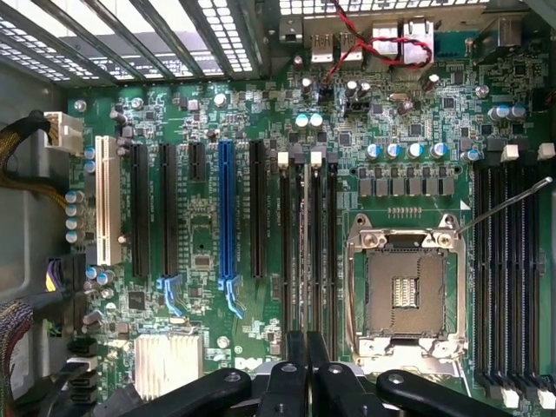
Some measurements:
How wide do my fingers need to spread to hold the empty CPU socket at pixel (406,292)?
Answer:
about 4.8 centimetres
depth of the empty CPU socket at pixel (406,292)
Answer:
about 22.3 centimetres
What's the camera depth reading for the ram at pixel (305,253)?
Answer:
about 22.1 centimetres
